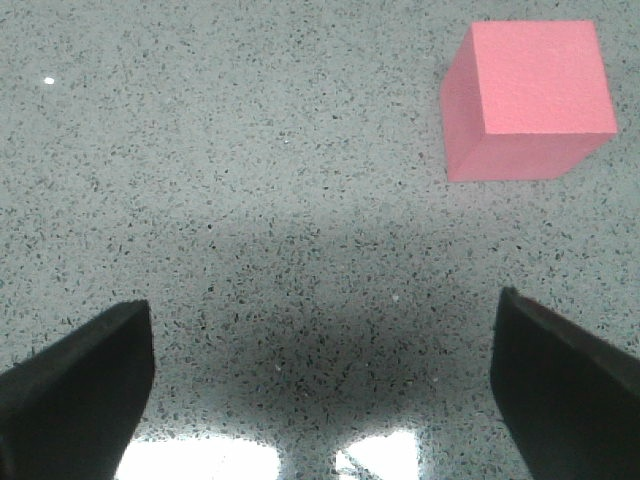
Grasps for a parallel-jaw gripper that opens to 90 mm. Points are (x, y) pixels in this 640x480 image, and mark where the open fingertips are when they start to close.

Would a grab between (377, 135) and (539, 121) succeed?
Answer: No

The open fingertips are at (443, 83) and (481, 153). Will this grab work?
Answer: No

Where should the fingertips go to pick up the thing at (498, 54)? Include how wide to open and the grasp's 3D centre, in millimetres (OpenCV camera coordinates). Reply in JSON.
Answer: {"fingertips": [[440, 167], [604, 150]], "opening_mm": 83, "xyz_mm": [101, -29, 246]}

